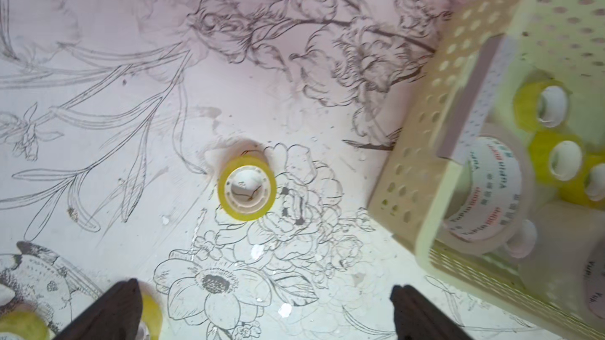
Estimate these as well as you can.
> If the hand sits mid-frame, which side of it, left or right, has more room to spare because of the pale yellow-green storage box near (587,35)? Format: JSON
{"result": "left"}
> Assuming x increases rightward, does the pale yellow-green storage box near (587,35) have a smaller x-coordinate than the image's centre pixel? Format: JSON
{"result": "no"}
